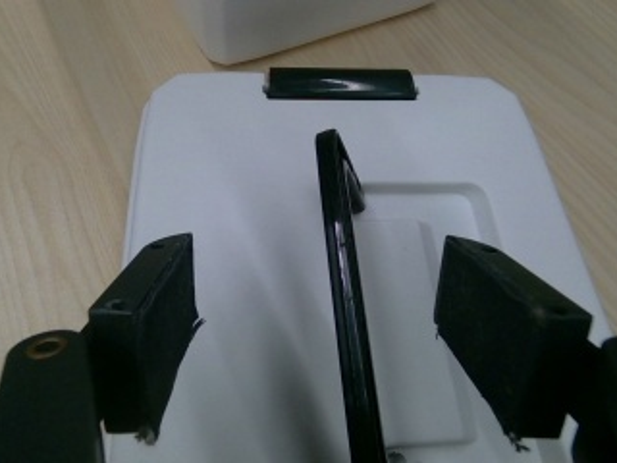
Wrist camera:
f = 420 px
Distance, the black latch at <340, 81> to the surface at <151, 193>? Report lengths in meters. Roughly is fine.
The 3D distance between the black latch at <340, 81> and the surface at <151, 193> comes to 0.10 meters.
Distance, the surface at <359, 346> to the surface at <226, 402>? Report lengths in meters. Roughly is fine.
The 3D distance between the surface at <359, 346> and the surface at <226, 402> comes to 0.06 meters.
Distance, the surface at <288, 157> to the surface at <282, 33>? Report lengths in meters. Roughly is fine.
The 3D distance between the surface at <288, 157> and the surface at <282, 33> comes to 0.09 meters.
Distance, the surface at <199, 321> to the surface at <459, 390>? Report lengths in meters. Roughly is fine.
The 3D distance between the surface at <199, 321> and the surface at <459, 390> comes to 0.09 meters.
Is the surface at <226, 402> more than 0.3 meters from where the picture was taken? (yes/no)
No
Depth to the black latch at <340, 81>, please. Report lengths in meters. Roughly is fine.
Measured from the camera, the black latch at <340, 81> is 0.19 meters away.
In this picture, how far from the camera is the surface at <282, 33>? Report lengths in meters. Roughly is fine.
Measured from the camera, the surface at <282, 33> is 0.22 meters away.
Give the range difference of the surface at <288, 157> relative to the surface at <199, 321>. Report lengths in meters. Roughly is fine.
In this image, the surface at <288, 157> is behind the surface at <199, 321> by roughly 0.03 meters.
